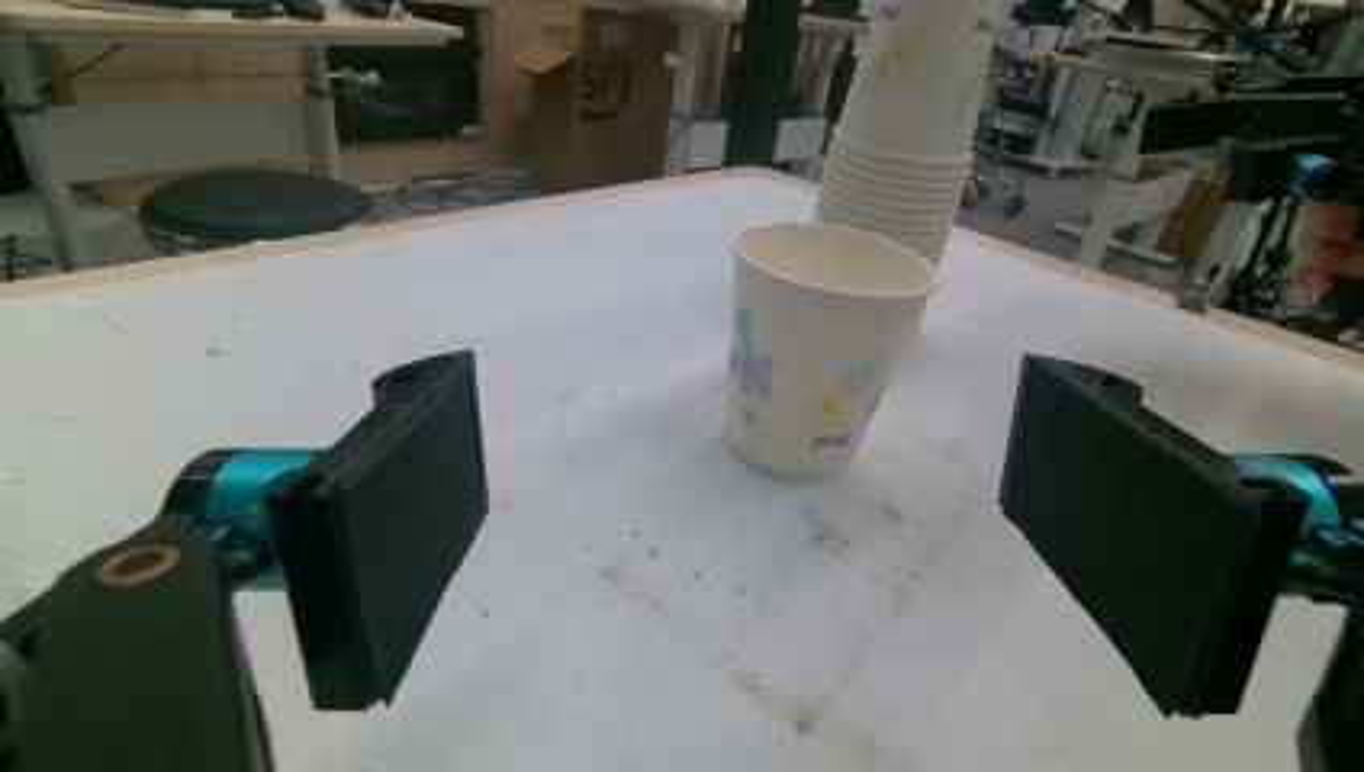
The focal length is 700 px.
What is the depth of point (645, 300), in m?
0.393
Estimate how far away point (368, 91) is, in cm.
248.9
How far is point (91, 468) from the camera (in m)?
0.226
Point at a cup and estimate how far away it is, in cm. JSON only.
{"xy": [815, 403], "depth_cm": 24.2}
